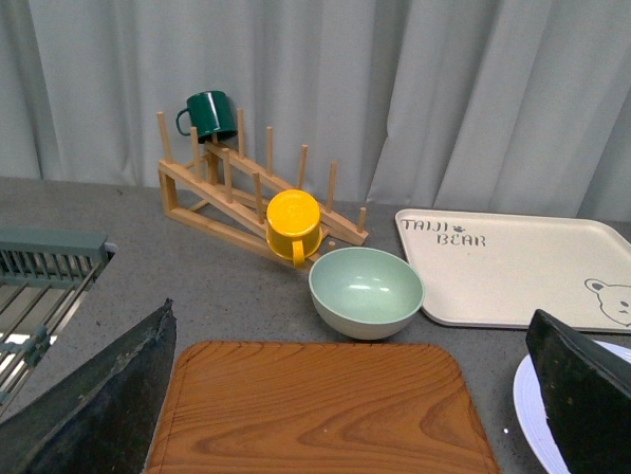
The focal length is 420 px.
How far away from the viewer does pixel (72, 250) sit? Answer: 61.0 cm.
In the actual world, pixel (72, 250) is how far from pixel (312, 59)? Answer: 46.2 cm.
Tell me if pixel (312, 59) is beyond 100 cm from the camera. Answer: No.
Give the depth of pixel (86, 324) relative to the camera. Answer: 49.4 cm.
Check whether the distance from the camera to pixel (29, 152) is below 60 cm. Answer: No.
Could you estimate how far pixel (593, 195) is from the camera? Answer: 78.7 cm.
